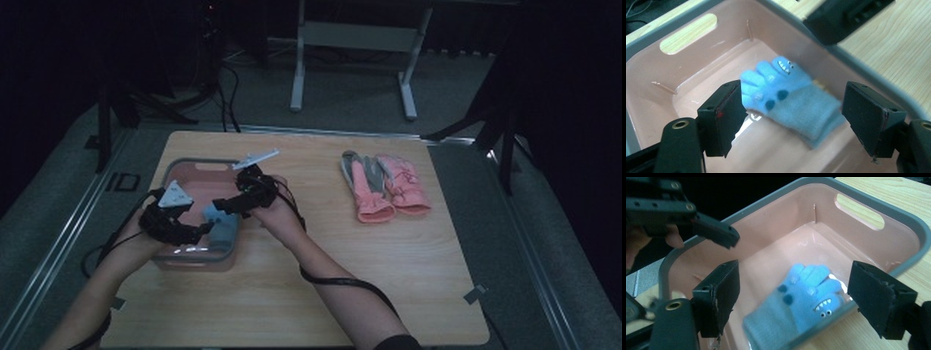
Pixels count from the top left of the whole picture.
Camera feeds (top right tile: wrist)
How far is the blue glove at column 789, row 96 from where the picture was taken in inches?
Around 7.3 inches.
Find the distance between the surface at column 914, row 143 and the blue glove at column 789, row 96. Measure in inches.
Around 5.2 inches.
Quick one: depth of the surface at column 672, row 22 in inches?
Around 7.3 inches.
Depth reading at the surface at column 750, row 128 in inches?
Around 8.0 inches.
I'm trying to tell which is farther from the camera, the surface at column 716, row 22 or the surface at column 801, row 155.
The surface at column 716, row 22.
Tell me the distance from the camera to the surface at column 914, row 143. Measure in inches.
Around 2.3 inches.
